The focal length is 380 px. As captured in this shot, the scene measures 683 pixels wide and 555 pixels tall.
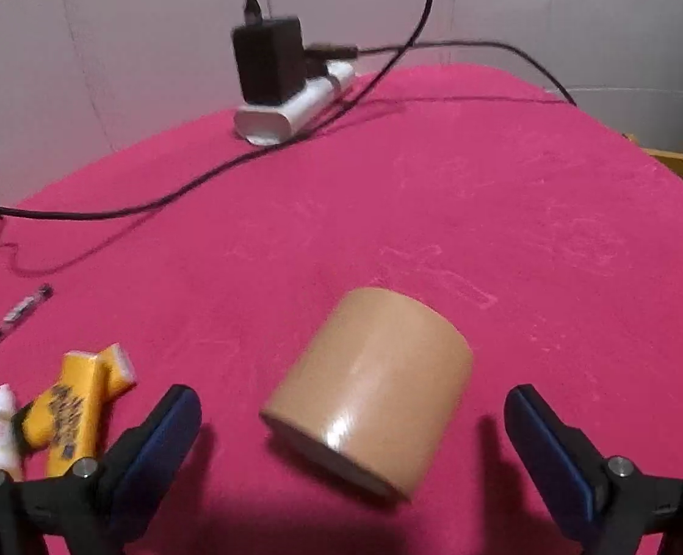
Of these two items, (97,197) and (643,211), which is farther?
(97,197)

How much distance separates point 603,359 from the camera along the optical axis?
133 mm

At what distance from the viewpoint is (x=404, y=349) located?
98 millimetres

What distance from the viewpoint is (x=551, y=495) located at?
0.237 feet

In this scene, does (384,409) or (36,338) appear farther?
(36,338)

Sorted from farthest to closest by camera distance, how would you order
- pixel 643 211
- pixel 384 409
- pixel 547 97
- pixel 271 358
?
pixel 547 97 > pixel 643 211 > pixel 271 358 > pixel 384 409

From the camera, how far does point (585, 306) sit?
0.498ft

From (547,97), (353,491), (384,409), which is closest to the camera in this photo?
(384,409)

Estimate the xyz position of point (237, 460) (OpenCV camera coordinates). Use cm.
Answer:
(-4.0, 6.9, 12.7)

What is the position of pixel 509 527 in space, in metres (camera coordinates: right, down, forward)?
(0.057, 0.085, 0.098)

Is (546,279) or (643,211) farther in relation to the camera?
(643,211)

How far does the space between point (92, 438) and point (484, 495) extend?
15.3 centimetres

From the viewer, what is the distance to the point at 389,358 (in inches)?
3.79

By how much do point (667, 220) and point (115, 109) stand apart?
480mm

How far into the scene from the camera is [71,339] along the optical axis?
17.2cm

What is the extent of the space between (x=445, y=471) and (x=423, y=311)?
0.061m

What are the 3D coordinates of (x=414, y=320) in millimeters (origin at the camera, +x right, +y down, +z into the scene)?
(20, 12, 103)

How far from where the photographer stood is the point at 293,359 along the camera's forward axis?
15.4 centimetres

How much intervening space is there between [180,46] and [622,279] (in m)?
0.397

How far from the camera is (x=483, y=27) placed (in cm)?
36.9

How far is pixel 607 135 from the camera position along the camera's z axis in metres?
0.253

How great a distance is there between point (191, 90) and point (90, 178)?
13.3 centimetres

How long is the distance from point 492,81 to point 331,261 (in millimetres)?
302
